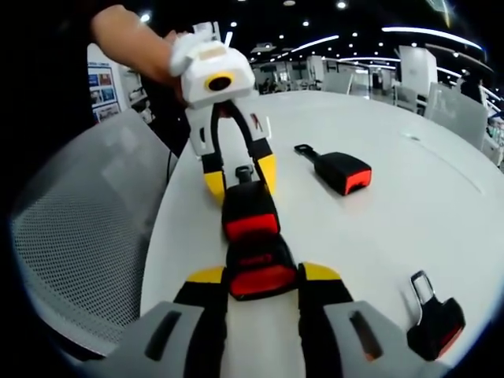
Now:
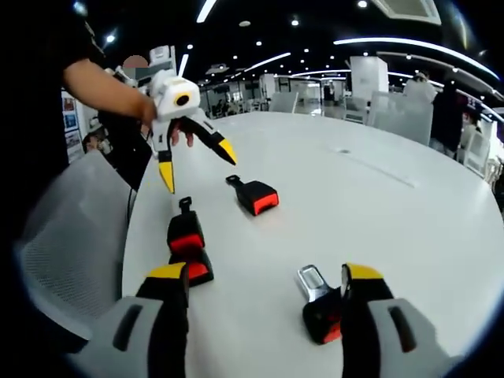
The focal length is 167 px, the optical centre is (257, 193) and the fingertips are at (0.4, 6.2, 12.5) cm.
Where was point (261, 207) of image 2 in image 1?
[352, 186]
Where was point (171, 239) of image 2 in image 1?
[227, 220]
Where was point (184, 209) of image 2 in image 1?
[243, 178]
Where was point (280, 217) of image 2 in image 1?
[373, 202]
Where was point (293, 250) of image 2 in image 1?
[396, 248]
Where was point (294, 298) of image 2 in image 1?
[400, 316]
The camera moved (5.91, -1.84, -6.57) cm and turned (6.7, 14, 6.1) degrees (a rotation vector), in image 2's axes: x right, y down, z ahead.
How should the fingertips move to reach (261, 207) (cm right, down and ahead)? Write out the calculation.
Match in image 1: (352, 186)
Lens distortion: too large to triangulate
Depth by eye ≈ 25.4 cm
Right of the camera = (x − centre x) × depth ÷ focal length = (261 − 257) × 25.4 ÷ 167 = 0.6 cm
Down from the camera = (y − centre y) × depth ÷ focal length = (207 − 193) × 25.4 ÷ 167 = 2.1 cm
Offset = (right, down, depth) − fingertips = (0.6, 2.1, 25.4) − (0.4, 6.2, 12.5) = (0.2, -4.1, 12.9) cm
Between the fingers? no
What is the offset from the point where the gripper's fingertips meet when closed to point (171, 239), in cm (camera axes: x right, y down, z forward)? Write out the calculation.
Match in image 1: (227, 220)
Lens distortion: too large to triangulate
Depth by eye ≈ 18.8 cm
Right of the camera ≈ -11.1 cm
Down from the camera ≈ 5.9 cm
Offset = (right, down, depth) − fingertips = (-11.1, 5.9, 18.8) − (0.4, 6.2, 12.5) = (-11.5, -0.3, 6.3) cm
Between the fingers? no
